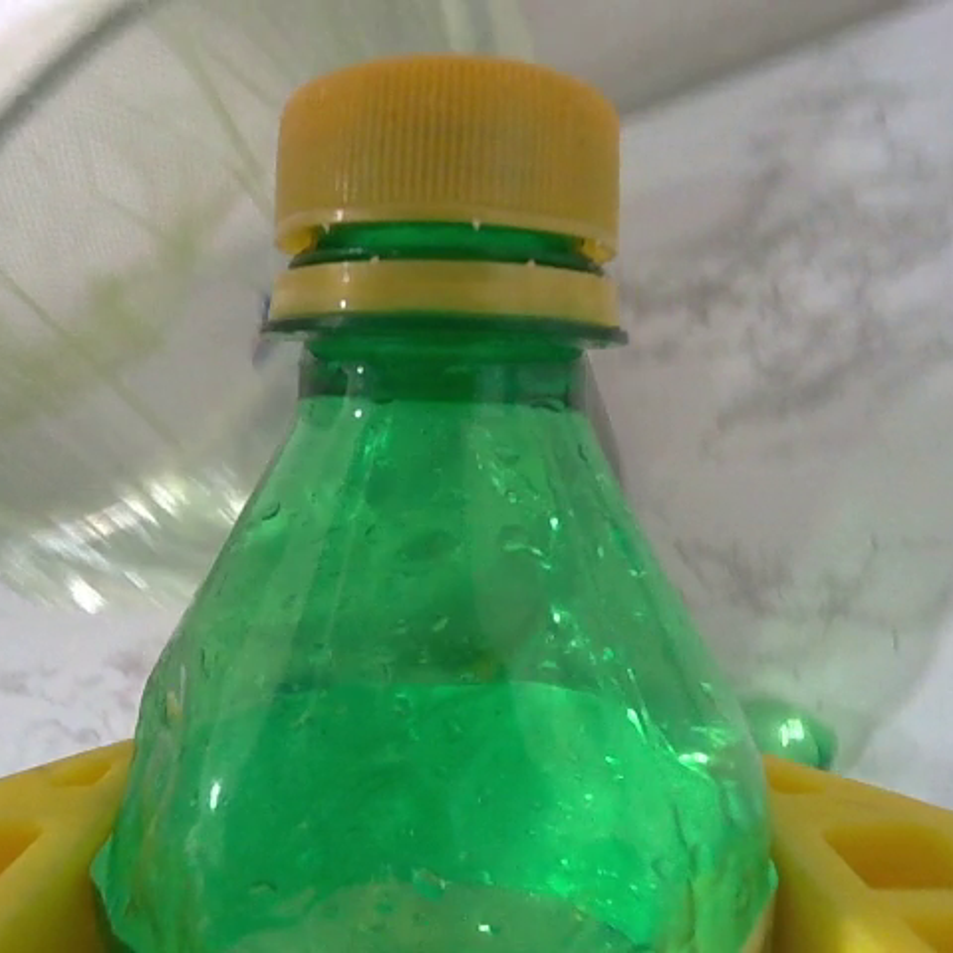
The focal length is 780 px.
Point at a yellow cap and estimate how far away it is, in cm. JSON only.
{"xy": [479, 139], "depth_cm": 7.2}
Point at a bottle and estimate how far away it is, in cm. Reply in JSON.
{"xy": [439, 723], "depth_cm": 6.6}
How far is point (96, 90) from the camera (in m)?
0.35
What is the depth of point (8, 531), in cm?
22.2
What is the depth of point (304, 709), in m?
0.07
